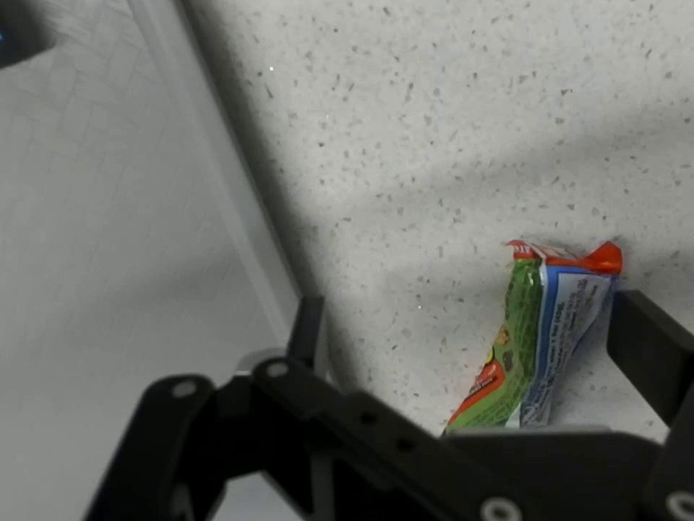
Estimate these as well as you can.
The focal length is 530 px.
Find the depth of the grey tray at (82, 217). Give it in cm.
Answer:
Roughly 21.2 centimeters.
Find the depth of the point at (379, 195). Give it in cm.
Answer:
Roughly 20.7 centimeters.
Find the depth of the point at (184, 418). Give it in cm.
Answer:
Roughly 9.8 centimeters.
Find the depth of the point at (137, 65). Give it in cm.
Answer:
Roughly 19.0 centimeters.
Find the depth of the point at (14, 281). Give it in cm.
Answer:
Roughly 22.3 centimeters.
Find the depth of the point at (690, 121). Give it in cm.
Answer:
Roughly 19.2 centimeters.
If you measured from the camera, would the point at (240, 385) or the point at (80, 366) be closer?
Answer:
The point at (240, 385).
How far is the grey tray at (82, 217) to the point at (690, 121) in cm?
Answer:
Roughly 23.6 centimeters.
